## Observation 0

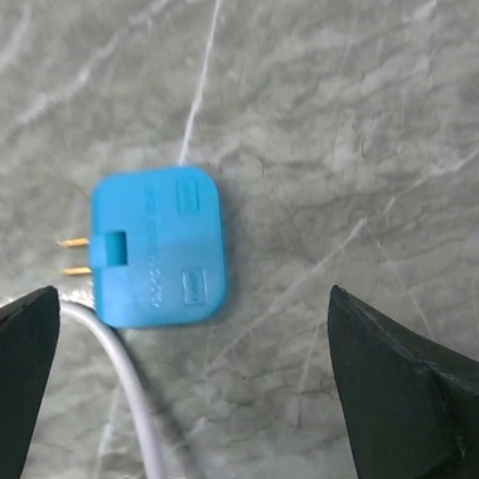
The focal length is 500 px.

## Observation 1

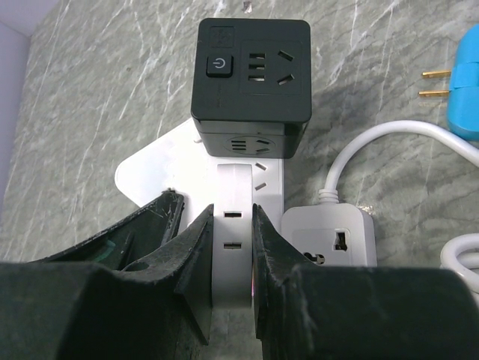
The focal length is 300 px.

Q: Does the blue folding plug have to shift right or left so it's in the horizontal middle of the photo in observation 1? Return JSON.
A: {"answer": "left"}
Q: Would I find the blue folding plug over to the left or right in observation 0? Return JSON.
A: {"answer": "left"}
